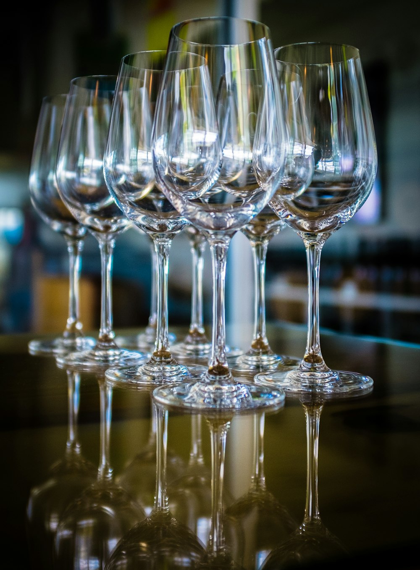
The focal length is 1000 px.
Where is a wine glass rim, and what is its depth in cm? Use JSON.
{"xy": [221, 18], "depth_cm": 54.7}
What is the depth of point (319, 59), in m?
0.630
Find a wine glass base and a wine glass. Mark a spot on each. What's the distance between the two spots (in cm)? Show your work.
Wine glass base: at (219, 396), depth ≈ 56.8 cm
Wine glass: at (232, 172), depth ≈ 56.5 cm
Difference in the image plane ≈ 12.8 cm
Depth difference = 56.8 − 56.5 = 0.3 cm
Straight-line distance = √(difference in the image plane² + depth difference²) = √(12.8² + 0.3²) = 12.8 cm
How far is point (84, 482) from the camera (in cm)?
45.4
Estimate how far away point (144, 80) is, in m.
0.660
